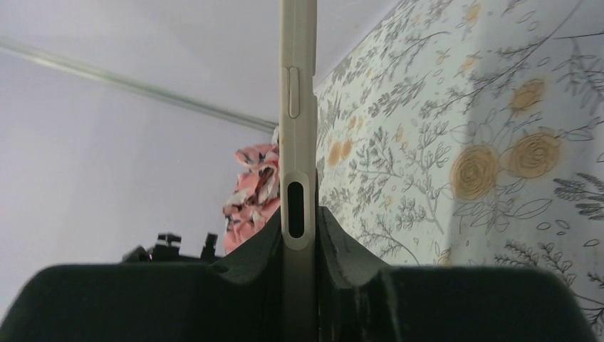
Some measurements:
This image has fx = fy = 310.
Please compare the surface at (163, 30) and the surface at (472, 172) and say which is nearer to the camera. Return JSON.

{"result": "surface at (472, 172)"}

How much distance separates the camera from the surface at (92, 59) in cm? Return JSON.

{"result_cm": 84.5}

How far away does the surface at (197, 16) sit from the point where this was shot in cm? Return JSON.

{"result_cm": 55.1}

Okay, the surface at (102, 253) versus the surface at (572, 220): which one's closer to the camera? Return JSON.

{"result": "surface at (572, 220)"}

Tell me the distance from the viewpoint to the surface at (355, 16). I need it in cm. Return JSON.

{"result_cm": 45.8}

